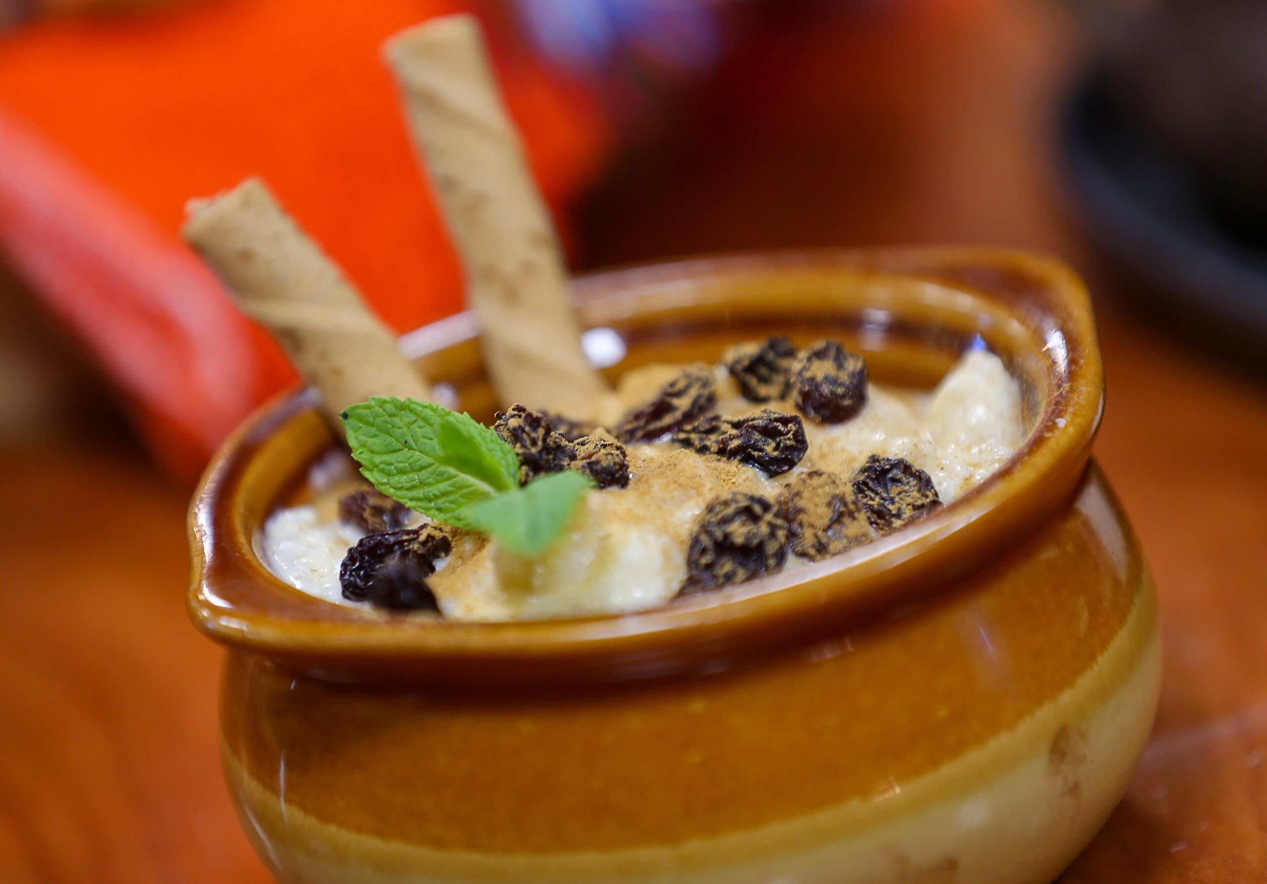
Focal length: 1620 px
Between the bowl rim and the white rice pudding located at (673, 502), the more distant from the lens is the white rice pudding.
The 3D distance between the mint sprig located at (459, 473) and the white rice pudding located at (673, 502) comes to 25 mm.
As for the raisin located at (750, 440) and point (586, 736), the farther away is the raisin located at (750, 440).
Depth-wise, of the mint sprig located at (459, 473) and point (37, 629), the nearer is the mint sprig located at (459, 473).
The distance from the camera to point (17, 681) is 270 mm.
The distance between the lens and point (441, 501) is 187 mm.
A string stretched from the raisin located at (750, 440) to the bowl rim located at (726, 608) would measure 47 mm.
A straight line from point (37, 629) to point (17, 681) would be 20 mm long.
